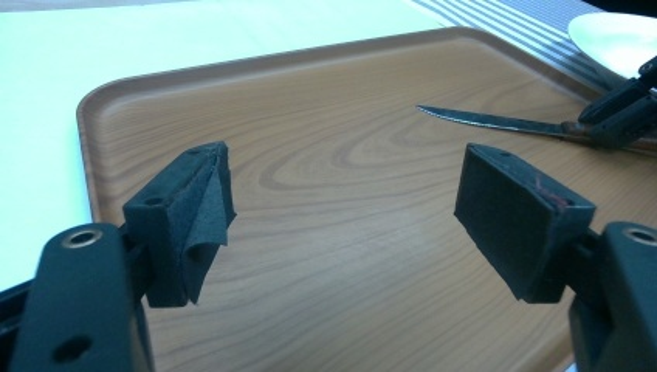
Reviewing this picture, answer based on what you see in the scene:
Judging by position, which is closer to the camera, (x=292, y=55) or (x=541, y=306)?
(x=541, y=306)

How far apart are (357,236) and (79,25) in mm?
321

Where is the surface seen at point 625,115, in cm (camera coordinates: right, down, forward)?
(20.0, -4.8, 22.5)

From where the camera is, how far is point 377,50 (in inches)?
12.50

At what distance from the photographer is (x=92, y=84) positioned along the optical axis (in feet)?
0.80

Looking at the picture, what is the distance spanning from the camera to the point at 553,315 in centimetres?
15.5

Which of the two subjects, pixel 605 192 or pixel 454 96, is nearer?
pixel 605 192

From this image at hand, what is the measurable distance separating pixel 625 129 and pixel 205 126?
28.4 centimetres

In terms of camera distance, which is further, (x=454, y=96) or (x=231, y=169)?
(x=454, y=96)

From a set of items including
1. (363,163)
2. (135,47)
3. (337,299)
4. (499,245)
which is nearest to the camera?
(499,245)

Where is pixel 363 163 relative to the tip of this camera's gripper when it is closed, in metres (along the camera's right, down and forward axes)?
(0.017, -0.010, 0.104)

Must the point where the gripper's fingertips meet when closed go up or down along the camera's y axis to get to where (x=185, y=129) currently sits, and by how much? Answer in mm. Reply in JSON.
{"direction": "up", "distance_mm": 32}

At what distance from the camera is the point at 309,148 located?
0.22 meters

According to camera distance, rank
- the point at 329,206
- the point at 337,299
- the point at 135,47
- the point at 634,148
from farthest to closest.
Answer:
the point at 135,47
the point at 634,148
the point at 329,206
the point at 337,299

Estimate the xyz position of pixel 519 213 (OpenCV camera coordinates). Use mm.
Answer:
(45, 6, 78)

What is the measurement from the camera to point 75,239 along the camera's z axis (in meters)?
0.07

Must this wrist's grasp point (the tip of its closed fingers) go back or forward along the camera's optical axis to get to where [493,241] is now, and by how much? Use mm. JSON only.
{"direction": "back", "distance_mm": 19}

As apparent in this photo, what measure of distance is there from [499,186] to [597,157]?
0.22 m

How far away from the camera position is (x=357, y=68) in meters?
0.29

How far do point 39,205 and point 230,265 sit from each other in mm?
106

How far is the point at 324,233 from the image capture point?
17.3cm

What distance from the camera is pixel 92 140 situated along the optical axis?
0.647 ft

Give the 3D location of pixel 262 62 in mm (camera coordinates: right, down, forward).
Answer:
(-53, -100, 272)

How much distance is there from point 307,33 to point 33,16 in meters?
0.25

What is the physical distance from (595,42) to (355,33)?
246 mm

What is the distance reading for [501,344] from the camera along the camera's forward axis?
0.14 metres

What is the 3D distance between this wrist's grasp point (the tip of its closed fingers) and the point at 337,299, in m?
0.07
